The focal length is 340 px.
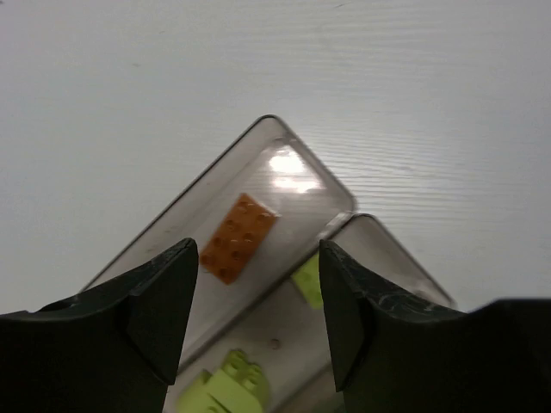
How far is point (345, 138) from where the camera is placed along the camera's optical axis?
244 millimetres

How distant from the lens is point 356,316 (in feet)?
0.276

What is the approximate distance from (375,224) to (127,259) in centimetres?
19.3

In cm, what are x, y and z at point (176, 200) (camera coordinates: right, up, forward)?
(-7.2, 0.8, 26.3)

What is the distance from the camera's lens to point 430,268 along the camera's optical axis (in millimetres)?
238

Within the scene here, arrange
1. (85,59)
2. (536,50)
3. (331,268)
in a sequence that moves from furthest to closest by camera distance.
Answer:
1. (85,59)
2. (536,50)
3. (331,268)

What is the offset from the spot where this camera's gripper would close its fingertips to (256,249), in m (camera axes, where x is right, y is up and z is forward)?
(-0.004, -0.013, 0.102)

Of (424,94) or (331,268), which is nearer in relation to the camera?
(331,268)

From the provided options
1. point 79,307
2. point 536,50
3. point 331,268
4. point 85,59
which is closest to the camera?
point 79,307

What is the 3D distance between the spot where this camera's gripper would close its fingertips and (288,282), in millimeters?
110

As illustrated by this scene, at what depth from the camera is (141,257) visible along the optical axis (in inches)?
10.48

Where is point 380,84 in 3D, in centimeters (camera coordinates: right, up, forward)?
(7.9, 8.9, 23.9)

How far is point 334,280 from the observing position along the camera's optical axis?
0.368 ft

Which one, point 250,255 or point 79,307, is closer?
point 79,307

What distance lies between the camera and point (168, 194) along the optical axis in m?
0.264

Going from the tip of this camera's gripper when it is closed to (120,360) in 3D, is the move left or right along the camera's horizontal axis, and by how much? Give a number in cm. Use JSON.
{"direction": "left", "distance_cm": 2.8}

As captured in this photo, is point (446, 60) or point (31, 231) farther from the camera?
point (31, 231)

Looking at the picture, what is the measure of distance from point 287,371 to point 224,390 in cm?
5.2

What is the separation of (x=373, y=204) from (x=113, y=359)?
20.5cm

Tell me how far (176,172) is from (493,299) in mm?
248

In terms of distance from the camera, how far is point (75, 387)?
6.2 centimetres

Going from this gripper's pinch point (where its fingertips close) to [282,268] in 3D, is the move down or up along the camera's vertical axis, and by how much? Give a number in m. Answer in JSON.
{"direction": "down", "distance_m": 0.027}

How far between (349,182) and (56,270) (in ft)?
0.821

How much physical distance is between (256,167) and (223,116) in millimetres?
47

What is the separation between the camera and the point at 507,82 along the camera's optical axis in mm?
227

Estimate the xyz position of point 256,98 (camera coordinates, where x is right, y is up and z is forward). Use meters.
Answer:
(-0.009, 0.083, 0.252)

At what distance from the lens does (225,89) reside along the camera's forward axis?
10.07 inches
